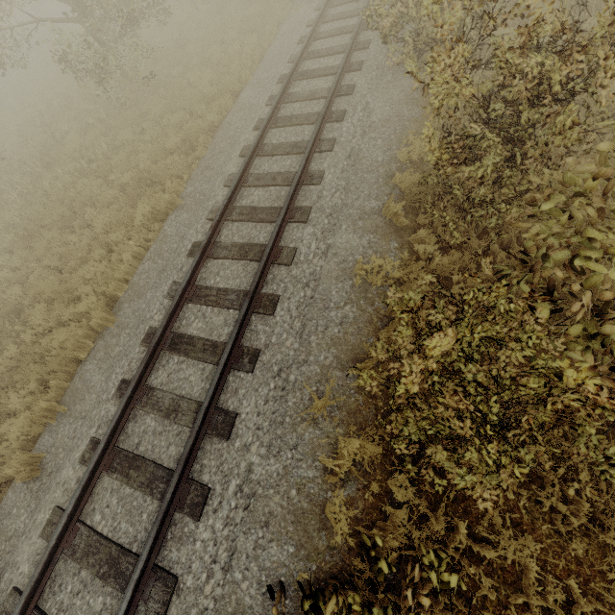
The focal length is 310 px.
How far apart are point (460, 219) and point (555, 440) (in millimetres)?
3718

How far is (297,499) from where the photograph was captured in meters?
4.11

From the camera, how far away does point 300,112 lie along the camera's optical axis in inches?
316

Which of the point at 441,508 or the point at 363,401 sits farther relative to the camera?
the point at 363,401

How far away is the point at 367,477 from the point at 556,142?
180 inches

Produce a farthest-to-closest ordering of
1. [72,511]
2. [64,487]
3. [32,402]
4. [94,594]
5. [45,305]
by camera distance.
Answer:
[45,305]
[32,402]
[64,487]
[72,511]
[94,594]

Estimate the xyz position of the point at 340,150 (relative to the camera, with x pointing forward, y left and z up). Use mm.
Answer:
(6914, -745, 3533)

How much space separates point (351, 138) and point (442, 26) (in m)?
4.20

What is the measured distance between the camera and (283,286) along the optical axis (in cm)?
559

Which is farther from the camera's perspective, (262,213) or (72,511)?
(262,213)

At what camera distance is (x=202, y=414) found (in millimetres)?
4629

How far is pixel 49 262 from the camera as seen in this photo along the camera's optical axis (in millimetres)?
8781

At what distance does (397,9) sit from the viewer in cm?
638

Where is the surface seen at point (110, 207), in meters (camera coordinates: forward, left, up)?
(9.21, 5.89, 3.01)

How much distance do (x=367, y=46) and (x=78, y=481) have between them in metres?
11.9

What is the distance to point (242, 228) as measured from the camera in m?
6.62

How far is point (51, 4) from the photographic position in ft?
94.4

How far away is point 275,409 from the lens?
15.5 feet

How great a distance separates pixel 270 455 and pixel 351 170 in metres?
5.80

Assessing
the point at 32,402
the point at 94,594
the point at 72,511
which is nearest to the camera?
the point at 94,594

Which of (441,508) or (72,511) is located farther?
(72,511)

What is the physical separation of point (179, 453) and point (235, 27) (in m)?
15.8

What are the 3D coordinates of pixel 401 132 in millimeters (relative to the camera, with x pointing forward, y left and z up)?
(6891, -2099, 3930)
